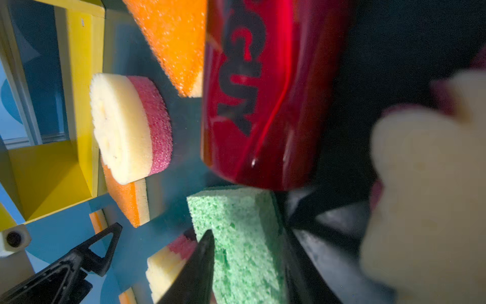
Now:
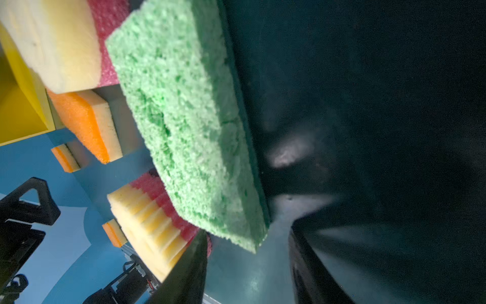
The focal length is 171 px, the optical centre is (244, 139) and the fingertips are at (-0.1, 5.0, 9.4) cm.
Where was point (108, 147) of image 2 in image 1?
[140, 213]
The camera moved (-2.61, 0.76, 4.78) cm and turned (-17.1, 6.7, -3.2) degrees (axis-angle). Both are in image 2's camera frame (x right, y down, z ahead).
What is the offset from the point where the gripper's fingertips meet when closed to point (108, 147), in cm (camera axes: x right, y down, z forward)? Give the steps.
In image 1: (140, 213)
Lens distortion: small
Without the rotation = (140, 213) rotated by (17.1, -6.7, 3.2) degrees = (117, 155)
Shift in x = 117 − 108 = 9 px, too small to triangulate
Depth ≈ 18.6 cm
Right of the camera = (x − centre x) × depth / focal length = (108 − 244) × 18.6 / 171 = -14.8 cm
Down from the camera = (y − centre y) × depth / focal length = (147 − 139) × 18.6 / 171 = 0.9 cm
From the fingertips = (right, down, depth) − fingertips = (-14.8, 0.9, 18.6) − (-0.1, 5.0, 9.4) = (-14.7, -4.1, 9.2) cm
If I closed now, would that point be between the fingertips? no
